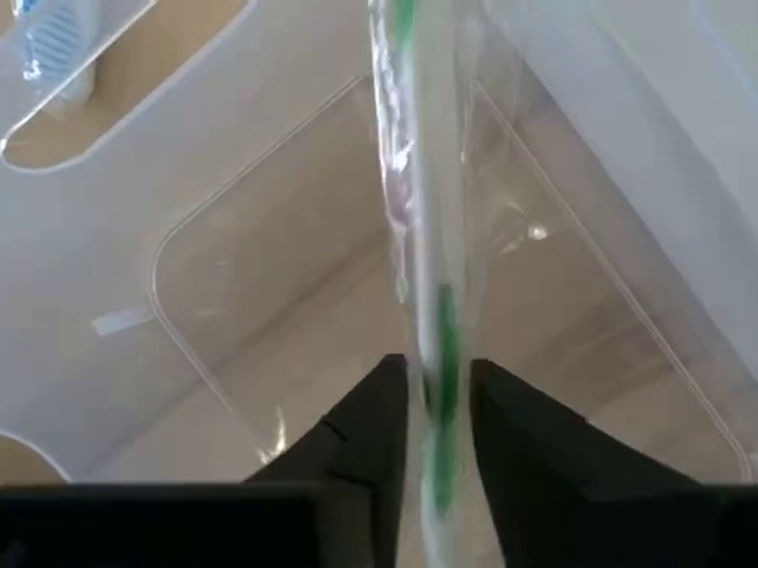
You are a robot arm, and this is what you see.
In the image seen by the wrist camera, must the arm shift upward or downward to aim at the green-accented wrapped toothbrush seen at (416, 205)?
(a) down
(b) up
(b) up
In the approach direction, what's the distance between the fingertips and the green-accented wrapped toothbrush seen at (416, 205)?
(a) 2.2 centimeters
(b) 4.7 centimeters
(b) 4.7 centimeters
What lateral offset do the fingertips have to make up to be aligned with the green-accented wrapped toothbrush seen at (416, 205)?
Left 0.3 centimeters.
